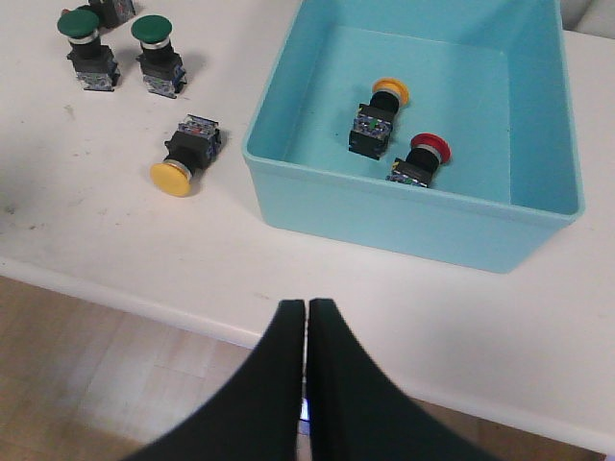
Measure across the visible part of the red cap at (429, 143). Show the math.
Physical size ≈ 3.8 cm
Opposite edges: (415, 136), (451, 155)
Apparent size = sqrt((451 - 415)^2 + (155 - 136)^2) = 41 px
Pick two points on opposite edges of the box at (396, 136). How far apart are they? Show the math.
Physical size ≈ 24.0 cm
Opposite edges: (246, 136), (574, 136)
Apparent size = 574 - 246 = 328 px
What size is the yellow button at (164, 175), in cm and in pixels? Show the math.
Physical size ≈ 3.8 cm
Opposite edges: (150, 168), (189, 188)
Apparent size = sqrt((189 - 150)^2 + (188 - 168)^2) = 44 px
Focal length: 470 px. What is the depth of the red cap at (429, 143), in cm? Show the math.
Depth = focal length * physical size / apparent size = 470 * 3.8 / 41 = 43.6 cm
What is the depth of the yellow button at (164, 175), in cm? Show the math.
Depth = focal length * physical size / apparent size = 470 * 3.8 / 44 = 40.6 cm
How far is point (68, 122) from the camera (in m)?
0.474
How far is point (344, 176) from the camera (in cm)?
33.1
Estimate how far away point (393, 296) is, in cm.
39.4
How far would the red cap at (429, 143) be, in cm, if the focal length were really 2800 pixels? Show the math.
Depth = focal length * physical size / apparent size = 2800 * 3.8 / 41 = 259.5 cm
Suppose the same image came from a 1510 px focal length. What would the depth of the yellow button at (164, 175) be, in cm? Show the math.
Depth = focal length * physical size / apparent size = 1510 * 3.8 / 44 = 130.4 cm
